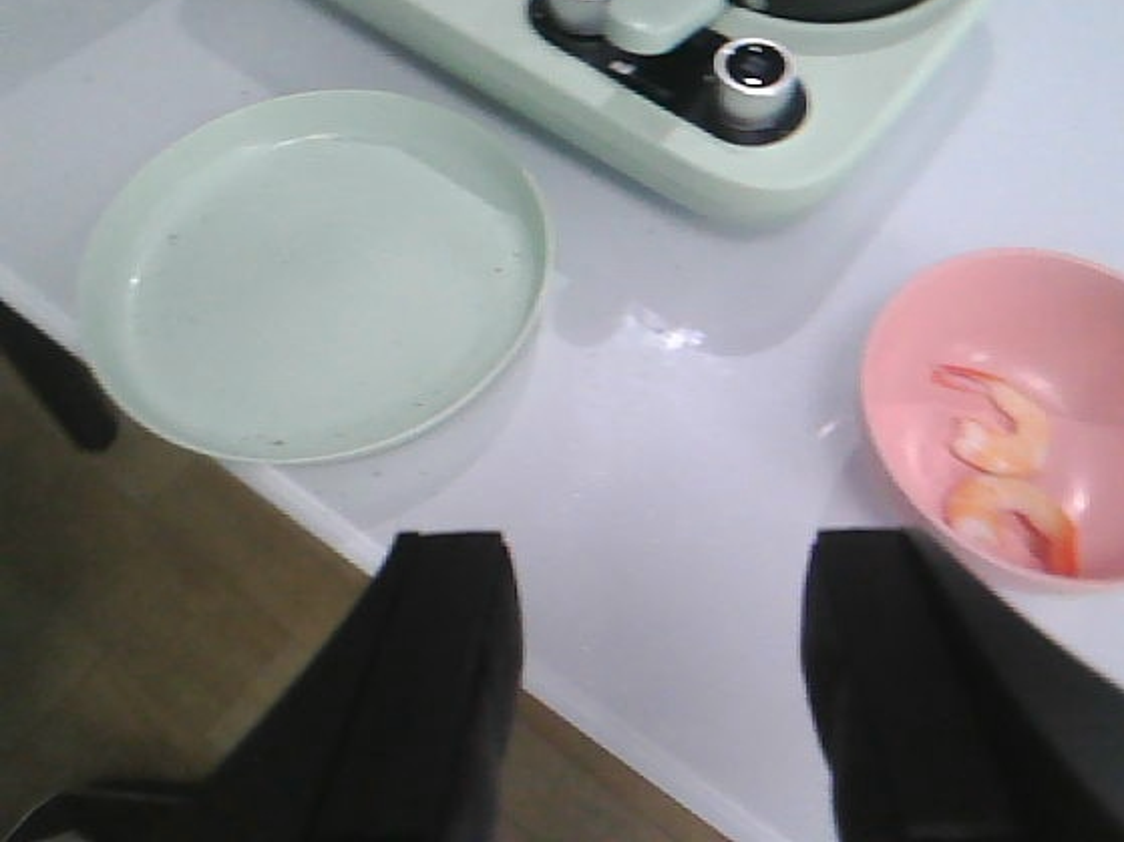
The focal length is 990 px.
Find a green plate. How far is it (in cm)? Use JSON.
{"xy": [318, 270], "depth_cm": 42.0}
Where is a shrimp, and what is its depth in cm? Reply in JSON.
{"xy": [986, 501], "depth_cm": 37.1}
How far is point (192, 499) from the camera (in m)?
1.159
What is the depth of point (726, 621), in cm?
35.8
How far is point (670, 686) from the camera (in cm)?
34.6
